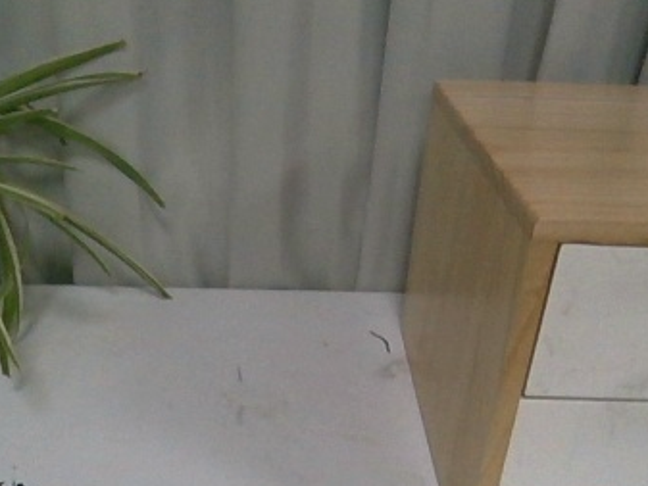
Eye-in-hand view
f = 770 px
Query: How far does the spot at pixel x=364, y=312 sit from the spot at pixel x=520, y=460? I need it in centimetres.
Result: about 30.9 cm
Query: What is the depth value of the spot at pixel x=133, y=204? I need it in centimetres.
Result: about 65.9 cm
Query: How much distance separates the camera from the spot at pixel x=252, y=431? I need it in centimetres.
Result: about 52.0 cm
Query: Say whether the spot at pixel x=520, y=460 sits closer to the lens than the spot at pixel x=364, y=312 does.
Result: yep
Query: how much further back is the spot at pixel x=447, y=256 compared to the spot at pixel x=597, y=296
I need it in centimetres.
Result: about 14.6 cm
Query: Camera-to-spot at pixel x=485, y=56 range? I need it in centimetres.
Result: about 61.0 cm
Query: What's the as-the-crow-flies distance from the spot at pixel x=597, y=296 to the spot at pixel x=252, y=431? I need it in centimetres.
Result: about 26.4 cm
